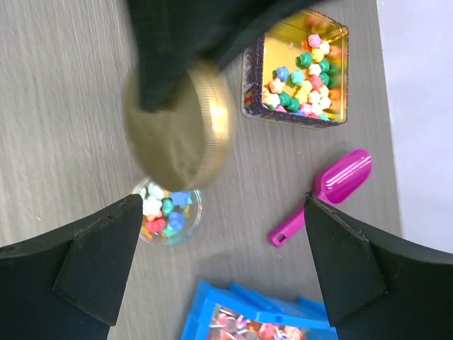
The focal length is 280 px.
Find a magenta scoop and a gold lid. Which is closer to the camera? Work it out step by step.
Magenta scoop: at (335, 183), depth ≈ 45.7 cm
Gold lid: at (181, 141), depth ≈ 14.7 cm
Depths: 14.7 < 45.7
Answer: gold lid
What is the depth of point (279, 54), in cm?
45.9
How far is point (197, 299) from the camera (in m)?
0.349
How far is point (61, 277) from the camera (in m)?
0.077
